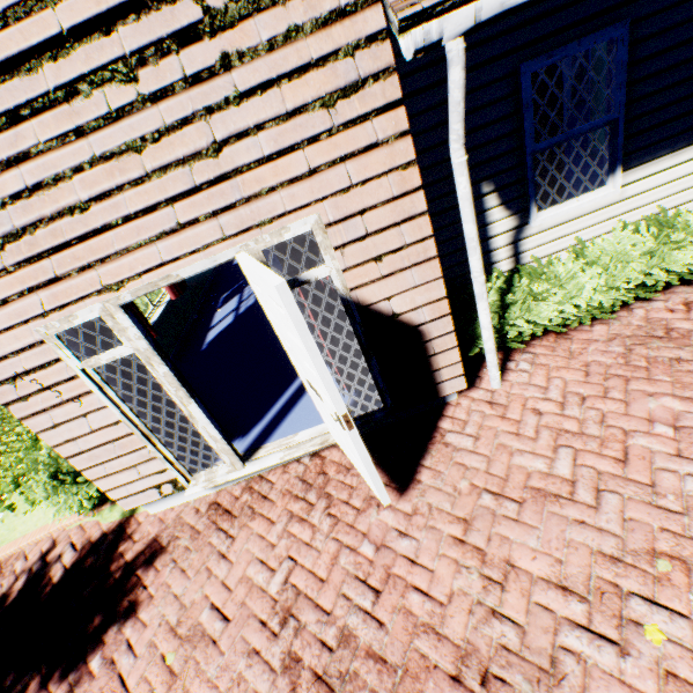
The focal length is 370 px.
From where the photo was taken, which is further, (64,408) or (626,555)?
(64,408)

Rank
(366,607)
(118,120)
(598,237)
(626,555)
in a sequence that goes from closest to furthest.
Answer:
(118,120)
(626,555)
(366,607)
(598,237)

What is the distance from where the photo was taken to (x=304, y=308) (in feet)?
12.2

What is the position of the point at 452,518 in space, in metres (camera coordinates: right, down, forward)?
(0.90, 1.46, 3.14)

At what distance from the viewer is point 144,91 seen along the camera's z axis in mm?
2325

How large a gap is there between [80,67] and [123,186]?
67cm

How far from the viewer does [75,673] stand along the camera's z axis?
329 centimetres

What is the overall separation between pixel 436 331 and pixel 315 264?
1.32 m

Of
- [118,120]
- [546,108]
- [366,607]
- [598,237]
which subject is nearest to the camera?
[118,120]

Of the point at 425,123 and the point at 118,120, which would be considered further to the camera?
the point at 425,123

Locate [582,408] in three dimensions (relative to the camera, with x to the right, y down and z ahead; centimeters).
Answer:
(223, 59, 353)

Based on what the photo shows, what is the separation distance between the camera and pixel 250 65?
234 cm

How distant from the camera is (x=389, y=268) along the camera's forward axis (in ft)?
10.4

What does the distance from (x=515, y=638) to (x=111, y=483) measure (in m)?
4.01

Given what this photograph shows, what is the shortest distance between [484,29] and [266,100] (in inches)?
91.5

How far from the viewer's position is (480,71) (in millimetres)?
3504

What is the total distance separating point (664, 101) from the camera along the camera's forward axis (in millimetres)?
3873

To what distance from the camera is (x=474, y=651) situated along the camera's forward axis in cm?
242

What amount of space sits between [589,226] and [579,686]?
4.41 m

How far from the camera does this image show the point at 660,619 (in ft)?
7.36

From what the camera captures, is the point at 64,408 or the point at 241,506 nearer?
the point at 64,408

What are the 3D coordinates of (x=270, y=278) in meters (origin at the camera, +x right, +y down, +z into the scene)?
(-0.45, -0.40, 2.18)

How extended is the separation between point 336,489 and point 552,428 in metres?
2.17
